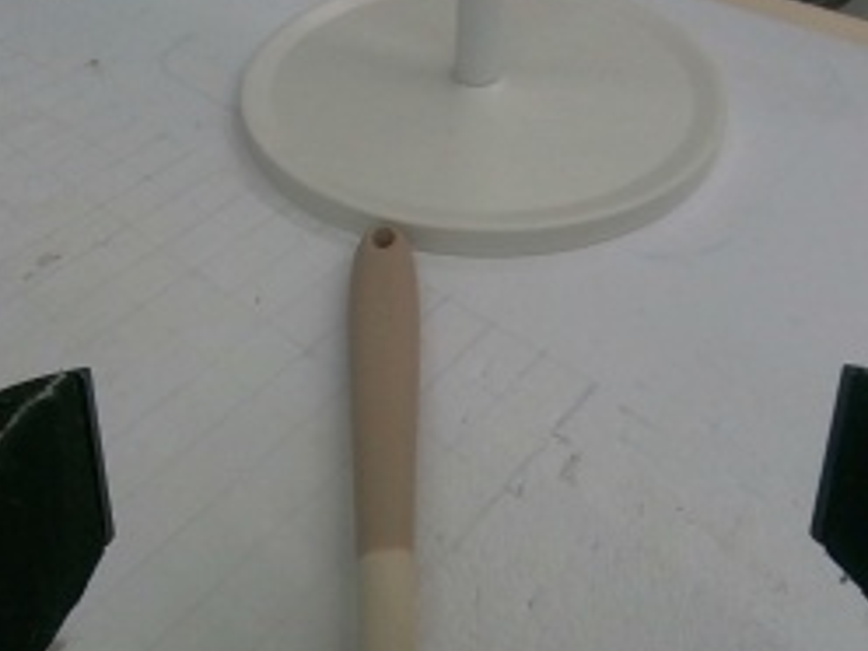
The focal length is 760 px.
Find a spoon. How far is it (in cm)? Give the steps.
Pixel: (383, 421)
Edge pixels: (354, 508), (413, 507)
Size in pixels = √((413 - 354)² + (508 - 507)²) = 59 px
Real size ≈ 1.5 cm
Depth = focal length · real size / size in pixels = 760 · 1.5 / 59 = 19.3 cm
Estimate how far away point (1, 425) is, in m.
0.076
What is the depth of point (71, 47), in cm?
38.0
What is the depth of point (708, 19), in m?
0.385
